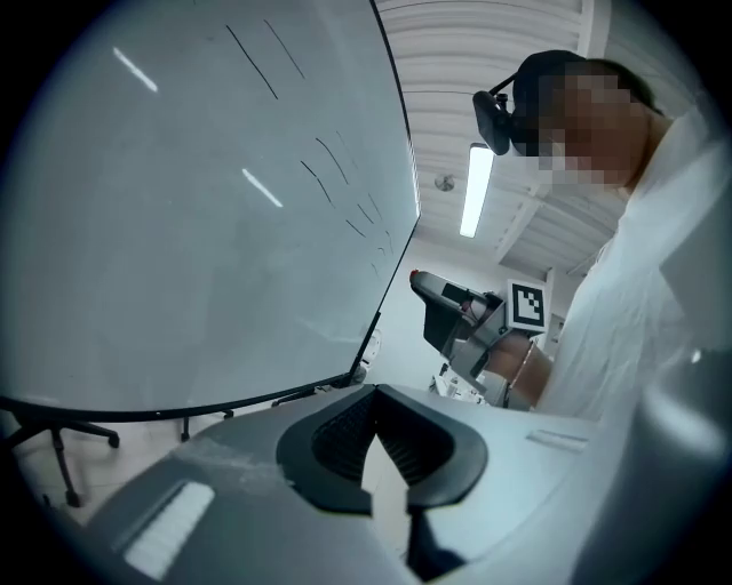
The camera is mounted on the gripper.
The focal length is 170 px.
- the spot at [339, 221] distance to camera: 36.1 centimetres.
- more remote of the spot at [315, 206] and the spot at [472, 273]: The spot at [472, 273].
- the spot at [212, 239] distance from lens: 16.4 centimetres.
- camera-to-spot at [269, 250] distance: 24.3 centimetres.
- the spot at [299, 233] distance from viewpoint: 28.2 centimetres.
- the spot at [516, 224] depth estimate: 169.1 centimetres.
